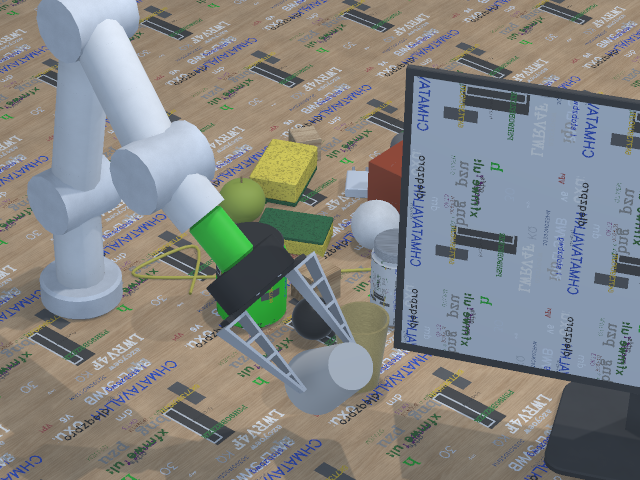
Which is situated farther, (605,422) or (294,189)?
(294,189)

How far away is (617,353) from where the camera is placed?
2.15 m

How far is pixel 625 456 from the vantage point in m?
2.19

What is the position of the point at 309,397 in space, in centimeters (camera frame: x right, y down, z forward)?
(-1.2, 17.5, 211.9)

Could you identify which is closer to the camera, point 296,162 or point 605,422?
point 605,422

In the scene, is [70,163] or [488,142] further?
[70,163]

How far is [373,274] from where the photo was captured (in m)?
2.37

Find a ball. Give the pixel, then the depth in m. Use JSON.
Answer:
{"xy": [309, 321], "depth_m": 2.337}

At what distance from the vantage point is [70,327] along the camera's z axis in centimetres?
238.6

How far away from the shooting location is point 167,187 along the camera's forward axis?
2062 mm

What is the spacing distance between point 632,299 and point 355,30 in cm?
104.3

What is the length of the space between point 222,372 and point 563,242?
473mm

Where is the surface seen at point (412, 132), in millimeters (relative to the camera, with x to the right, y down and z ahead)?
(100, -117, 2069)

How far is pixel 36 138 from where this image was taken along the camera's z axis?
2.75 meters

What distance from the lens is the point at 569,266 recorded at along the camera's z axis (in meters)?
2.11

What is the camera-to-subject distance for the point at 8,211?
259.6 cm

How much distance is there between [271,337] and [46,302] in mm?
289

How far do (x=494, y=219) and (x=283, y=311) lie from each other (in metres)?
0.40
